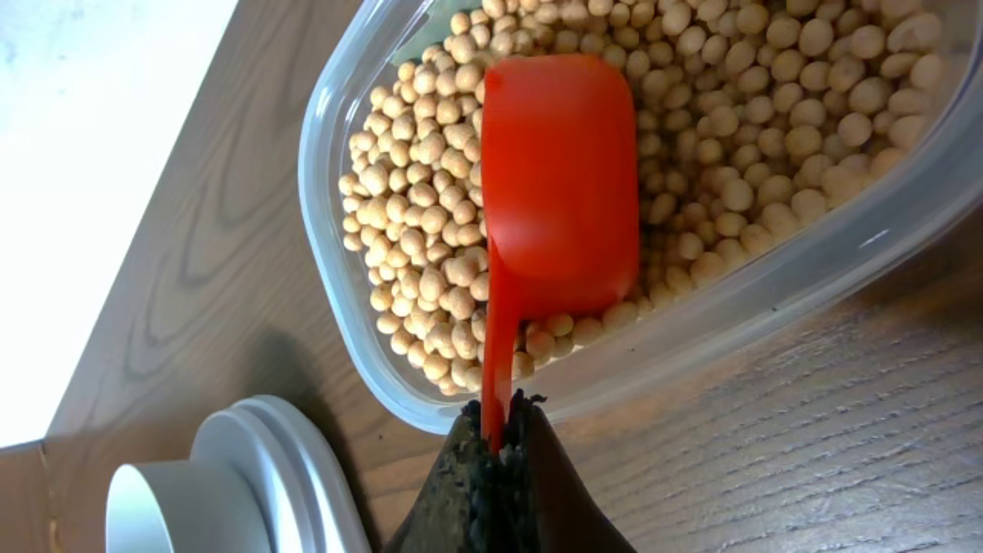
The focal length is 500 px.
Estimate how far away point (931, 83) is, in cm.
8.6
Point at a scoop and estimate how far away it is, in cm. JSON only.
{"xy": [558, 125], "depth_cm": 9.8}
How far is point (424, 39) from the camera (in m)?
0.142
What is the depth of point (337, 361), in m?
0.282
